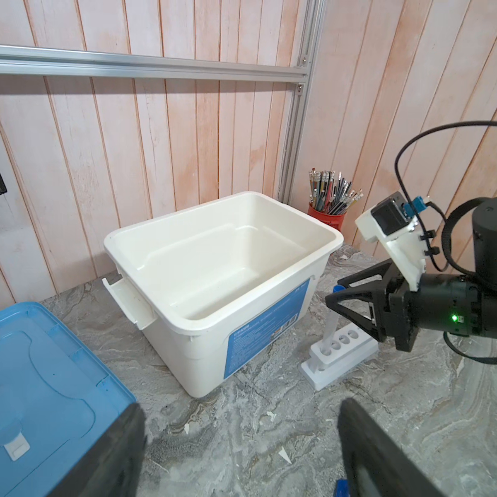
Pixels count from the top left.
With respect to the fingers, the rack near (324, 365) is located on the right.
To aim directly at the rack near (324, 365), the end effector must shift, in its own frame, down.
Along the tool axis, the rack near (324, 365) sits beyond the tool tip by 24.4 cm.
